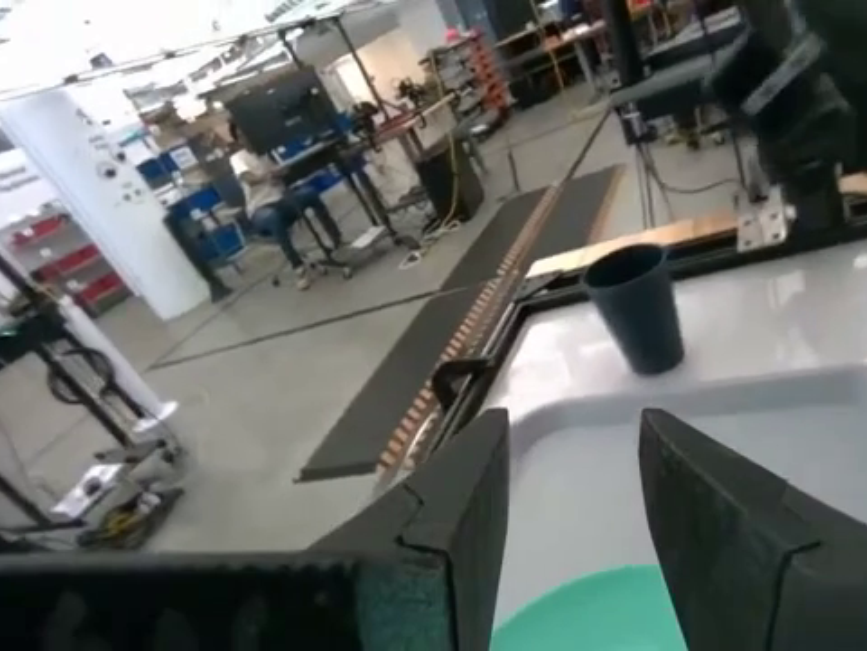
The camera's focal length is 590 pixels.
**Sideways, where's the tray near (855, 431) compared to the fingertips?**
Right: 22 centimeters.

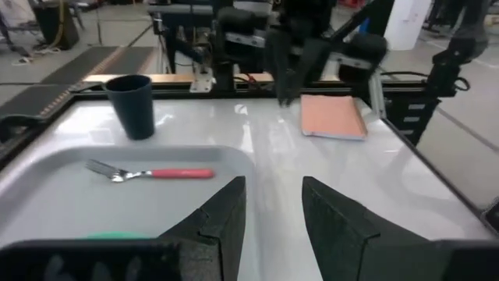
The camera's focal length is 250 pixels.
**Sideways, where's the fork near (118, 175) compared to the fingertips?**
Left: 23 centimeters.

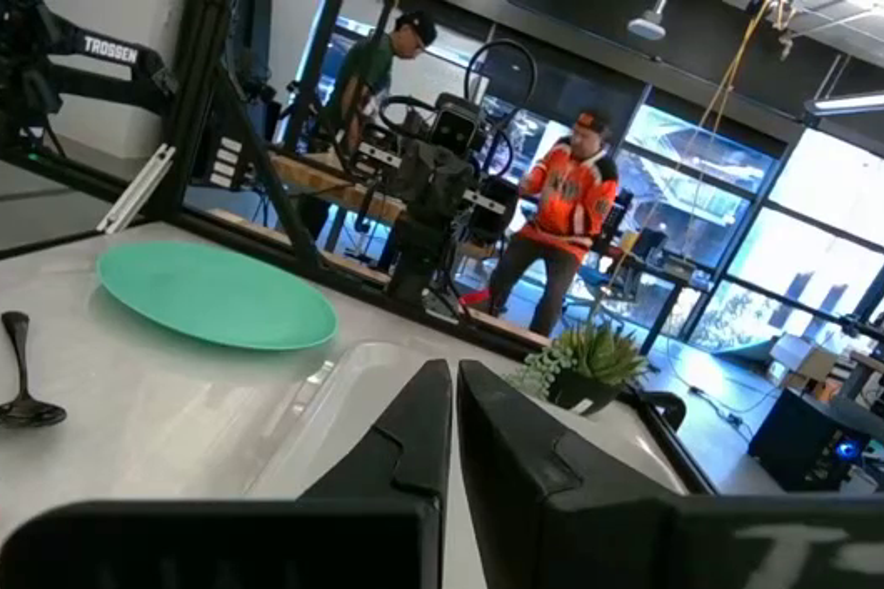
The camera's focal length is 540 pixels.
**Sideways, where's the spoon compared to the fingertips?**
Left: 24 centimeters.

